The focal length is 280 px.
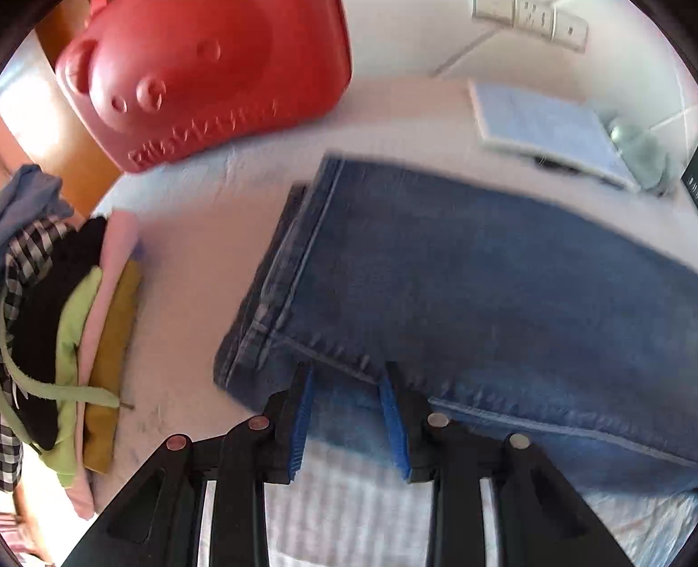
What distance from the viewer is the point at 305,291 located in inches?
5.80

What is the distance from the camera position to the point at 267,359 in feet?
0.441

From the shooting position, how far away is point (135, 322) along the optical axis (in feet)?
0.551

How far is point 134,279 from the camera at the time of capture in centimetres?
17.5

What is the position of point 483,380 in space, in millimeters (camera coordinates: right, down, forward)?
(60, 43, 109)

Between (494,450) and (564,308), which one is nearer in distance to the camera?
(494,450)

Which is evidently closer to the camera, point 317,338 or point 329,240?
point 317,338

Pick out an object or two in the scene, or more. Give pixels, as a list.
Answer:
- red bear-faced case (204, 75)
- blue notebook (546, 125)

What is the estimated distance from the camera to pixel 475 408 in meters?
0.105

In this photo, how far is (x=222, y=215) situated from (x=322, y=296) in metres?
0.116

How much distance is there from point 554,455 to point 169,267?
0.898 ft

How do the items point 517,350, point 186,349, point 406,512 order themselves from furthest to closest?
point 186,349, point 517,350, point 406,512

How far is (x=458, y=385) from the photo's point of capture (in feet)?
0.364

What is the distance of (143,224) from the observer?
0.730 feet

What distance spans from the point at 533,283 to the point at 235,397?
169 millimetres

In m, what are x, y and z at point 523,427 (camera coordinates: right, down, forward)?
(0.079, 0.063, 0.094)

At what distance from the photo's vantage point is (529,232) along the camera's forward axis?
137 mm

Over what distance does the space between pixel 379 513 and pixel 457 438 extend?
0.068 meters
